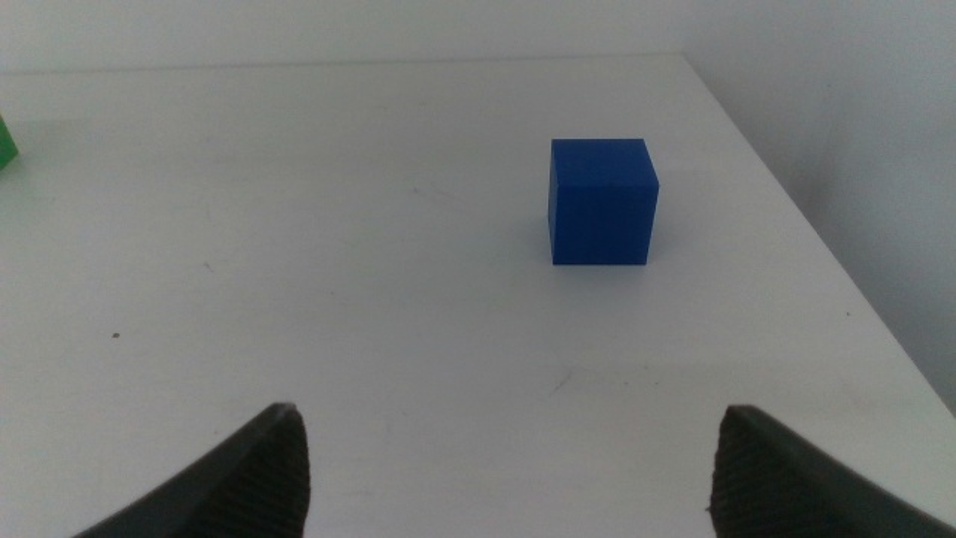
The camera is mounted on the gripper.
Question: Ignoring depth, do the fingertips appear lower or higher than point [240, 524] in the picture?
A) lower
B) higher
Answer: B

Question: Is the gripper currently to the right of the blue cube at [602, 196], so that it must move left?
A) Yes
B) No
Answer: B

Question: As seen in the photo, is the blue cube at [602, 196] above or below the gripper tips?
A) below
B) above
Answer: B

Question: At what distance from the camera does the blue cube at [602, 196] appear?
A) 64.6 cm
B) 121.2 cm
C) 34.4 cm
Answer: C

